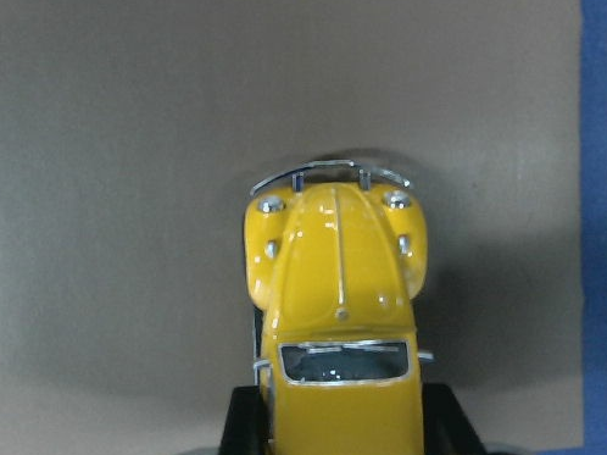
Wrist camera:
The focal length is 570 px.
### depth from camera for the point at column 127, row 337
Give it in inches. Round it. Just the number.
7

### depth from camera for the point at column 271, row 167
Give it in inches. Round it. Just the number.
6

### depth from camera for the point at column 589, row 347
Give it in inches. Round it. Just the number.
7

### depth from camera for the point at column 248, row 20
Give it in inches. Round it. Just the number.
6

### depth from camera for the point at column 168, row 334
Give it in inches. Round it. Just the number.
7

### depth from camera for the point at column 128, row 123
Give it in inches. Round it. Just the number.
6

